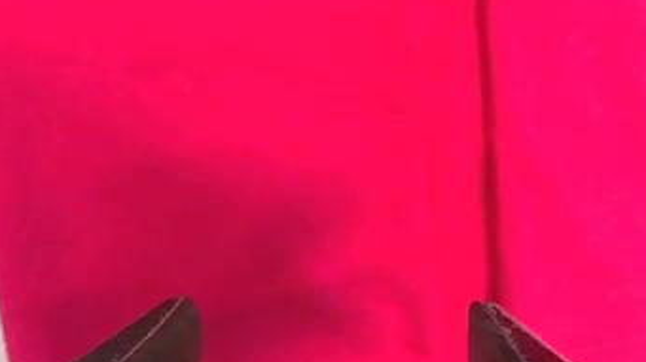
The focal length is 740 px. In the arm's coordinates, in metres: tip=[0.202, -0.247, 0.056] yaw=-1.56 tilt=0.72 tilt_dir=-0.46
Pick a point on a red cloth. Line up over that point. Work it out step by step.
Red cloth: at (222, 36)
Where the gripper would land: (271, 253)
Error right in the image ≈ -0.011 m
Error up in the image ≈ 0.054 m
Image right, in the arm's axes = (cos(yaw), sin(yaw)) = (cos(-1.56), sin(-1.56)) = (0.011, -1.000)
Image up, in the arm's axes = (-sin(yaw), cos(yaw)) = (1.000, 0.011)
Move = error right × image right + error up × image up = -0.011 × (0.011, -1.000) + 0.054 × (1.000, 0.011) = (0.054, 0.012) m
Goal = tip + move = (0.202, -0.247) + (0.054, 0.012) = (0.256, -0.235) m
Distance to move = √(0.054² + 0.012²) = 0.055 m
Lined up already (within 0.02 m)? 0.055 ≥ 0.02, so no
